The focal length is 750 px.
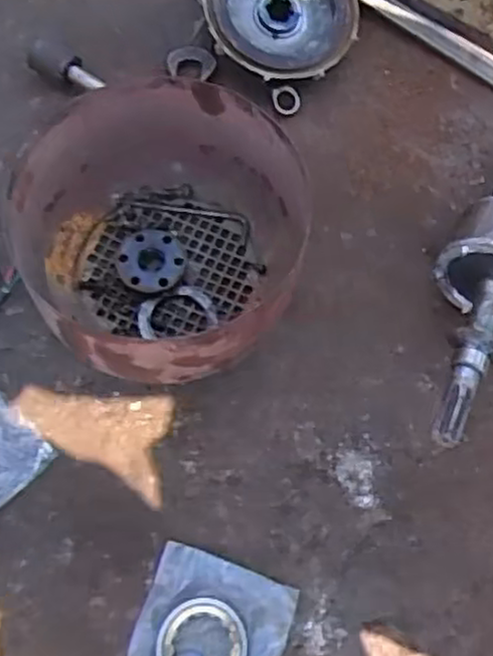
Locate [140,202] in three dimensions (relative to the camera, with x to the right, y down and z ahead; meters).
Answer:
(-0.092, -0.109, 0.646)

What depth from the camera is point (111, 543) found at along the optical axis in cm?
56.3

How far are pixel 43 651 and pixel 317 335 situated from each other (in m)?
0.29

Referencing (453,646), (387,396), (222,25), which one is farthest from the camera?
(222,25)

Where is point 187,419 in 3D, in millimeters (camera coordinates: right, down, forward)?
(-45, 69, 594)

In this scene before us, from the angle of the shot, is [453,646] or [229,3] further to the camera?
[229,3]

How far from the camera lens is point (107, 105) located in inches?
22.19

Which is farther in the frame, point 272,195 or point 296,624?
point 272,195

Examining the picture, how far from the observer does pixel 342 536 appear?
0.56 metres

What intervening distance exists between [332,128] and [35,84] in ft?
0.91

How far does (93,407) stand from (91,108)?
0.753 feet

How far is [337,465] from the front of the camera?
1.915 ft

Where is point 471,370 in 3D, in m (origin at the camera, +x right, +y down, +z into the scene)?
(0.160, 0.029, 0.533)

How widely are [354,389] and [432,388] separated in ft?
0.20

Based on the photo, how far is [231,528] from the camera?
56.7 cm

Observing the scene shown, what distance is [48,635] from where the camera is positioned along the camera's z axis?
546 mm

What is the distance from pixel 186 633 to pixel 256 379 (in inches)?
7.13

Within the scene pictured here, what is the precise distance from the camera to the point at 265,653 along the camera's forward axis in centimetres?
53.4

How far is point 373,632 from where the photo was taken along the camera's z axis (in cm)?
54.2

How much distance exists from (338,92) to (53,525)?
449mm

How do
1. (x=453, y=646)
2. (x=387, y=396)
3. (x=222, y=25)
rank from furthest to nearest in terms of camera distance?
(x=222, y=25), (x=387, y=396), (x=453, y=646)

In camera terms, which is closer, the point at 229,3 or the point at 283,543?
the point at 283,543

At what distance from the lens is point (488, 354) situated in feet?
1.75
